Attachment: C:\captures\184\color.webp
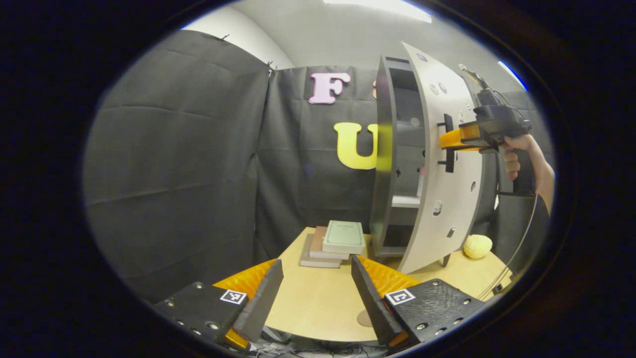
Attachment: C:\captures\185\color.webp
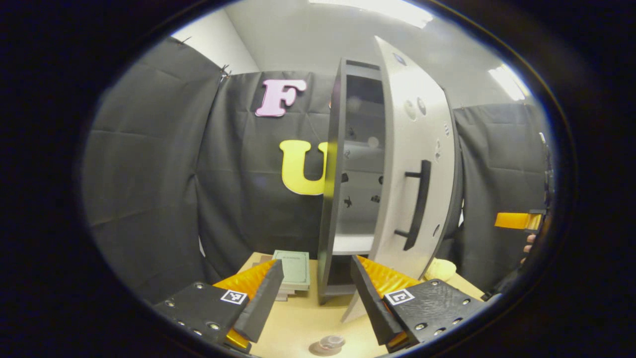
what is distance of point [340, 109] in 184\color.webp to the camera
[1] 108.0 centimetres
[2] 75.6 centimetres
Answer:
2
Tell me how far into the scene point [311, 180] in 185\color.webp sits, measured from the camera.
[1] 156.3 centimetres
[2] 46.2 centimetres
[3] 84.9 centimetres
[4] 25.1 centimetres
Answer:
3
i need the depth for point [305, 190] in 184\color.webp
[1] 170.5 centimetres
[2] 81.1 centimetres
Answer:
2
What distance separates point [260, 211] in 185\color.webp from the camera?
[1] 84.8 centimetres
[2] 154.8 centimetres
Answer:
1
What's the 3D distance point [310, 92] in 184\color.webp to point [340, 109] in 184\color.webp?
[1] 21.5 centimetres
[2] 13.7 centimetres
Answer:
1
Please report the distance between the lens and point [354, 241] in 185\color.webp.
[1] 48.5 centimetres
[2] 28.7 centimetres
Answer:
1
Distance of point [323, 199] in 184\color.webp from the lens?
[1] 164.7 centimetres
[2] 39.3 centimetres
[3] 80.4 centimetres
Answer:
3
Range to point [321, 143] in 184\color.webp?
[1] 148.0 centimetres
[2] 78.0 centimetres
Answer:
2
